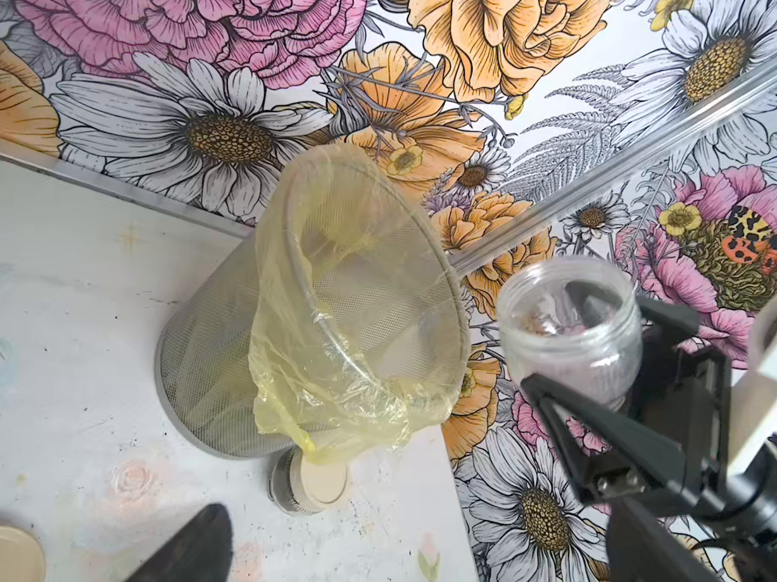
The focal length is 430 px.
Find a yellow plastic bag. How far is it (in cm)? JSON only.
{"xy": [318, 364], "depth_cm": 32.0}
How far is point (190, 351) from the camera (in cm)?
43.8
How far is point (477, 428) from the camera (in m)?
0.91
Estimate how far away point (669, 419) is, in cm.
23.9
